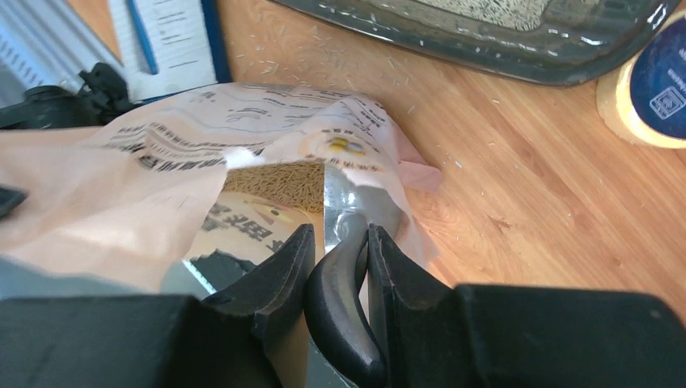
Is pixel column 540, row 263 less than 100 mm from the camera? No
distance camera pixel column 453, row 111 33.9 cm
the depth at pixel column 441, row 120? 34.4 cm
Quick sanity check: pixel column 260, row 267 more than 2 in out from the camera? Yes
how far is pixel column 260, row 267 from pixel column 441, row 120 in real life 29.1 cm
